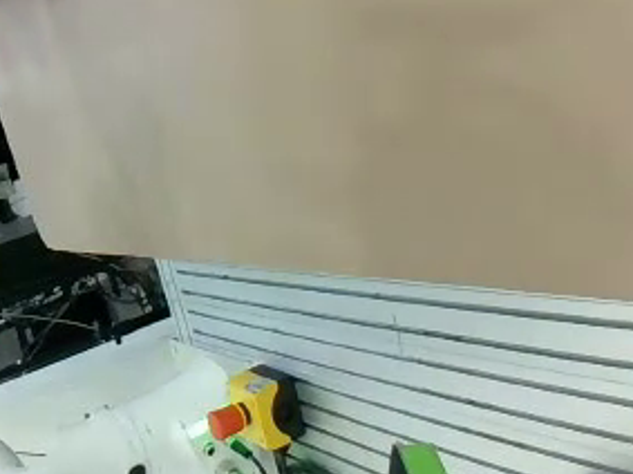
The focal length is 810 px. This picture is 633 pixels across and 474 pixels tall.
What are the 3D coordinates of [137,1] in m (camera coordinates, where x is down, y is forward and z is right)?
(-0.199, 0.650, -0.145)

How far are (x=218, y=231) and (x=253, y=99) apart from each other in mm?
149

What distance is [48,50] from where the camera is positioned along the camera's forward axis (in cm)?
86.1

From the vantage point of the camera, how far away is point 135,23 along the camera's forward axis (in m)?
0.669

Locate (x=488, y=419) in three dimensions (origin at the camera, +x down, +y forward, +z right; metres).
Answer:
(0.156, 0.690, 0.153)

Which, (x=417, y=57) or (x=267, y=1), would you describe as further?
(x=267, y=1)

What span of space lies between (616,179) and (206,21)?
33.9cm

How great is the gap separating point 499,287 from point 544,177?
0.073m

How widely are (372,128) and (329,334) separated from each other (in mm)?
414

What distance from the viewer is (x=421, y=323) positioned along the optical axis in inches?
28.42

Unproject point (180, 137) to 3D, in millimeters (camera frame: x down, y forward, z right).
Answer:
(-84, 675, -114)

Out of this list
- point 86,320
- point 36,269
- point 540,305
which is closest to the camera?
point 540,305

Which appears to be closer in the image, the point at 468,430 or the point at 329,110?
the point at 329,110

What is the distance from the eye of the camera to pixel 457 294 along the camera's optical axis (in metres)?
0.672

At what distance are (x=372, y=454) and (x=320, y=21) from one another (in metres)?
0.531

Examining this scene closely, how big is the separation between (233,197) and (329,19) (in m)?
0.205

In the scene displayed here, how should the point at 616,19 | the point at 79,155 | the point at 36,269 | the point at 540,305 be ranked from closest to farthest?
the point at 616,19, the point at 540,305, the point at 79,155, the point at 36,269

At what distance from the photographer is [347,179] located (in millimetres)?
511

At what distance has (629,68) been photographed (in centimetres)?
32.6

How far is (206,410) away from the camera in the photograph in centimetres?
102.5

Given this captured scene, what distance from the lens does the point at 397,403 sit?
0.793 m

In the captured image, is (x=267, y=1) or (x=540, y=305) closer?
(x=267, y=1)

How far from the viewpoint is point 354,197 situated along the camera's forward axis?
512 millimetres
